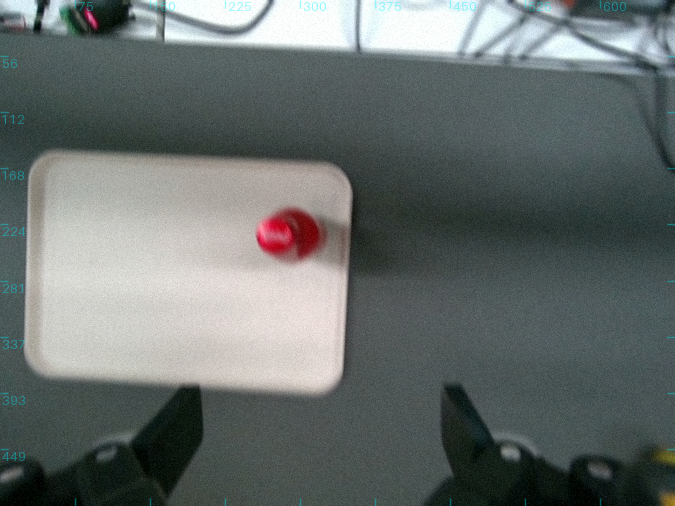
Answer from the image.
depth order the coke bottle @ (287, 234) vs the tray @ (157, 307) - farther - the tray
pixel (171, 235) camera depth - 48.2 cm
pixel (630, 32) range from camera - 46.8 cm
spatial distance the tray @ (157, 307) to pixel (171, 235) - 8.8 cm
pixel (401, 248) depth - 47.8 cm
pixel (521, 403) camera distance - 48.3 cm
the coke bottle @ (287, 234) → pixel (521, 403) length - 36.9 cm
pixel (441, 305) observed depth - 48.0 cm
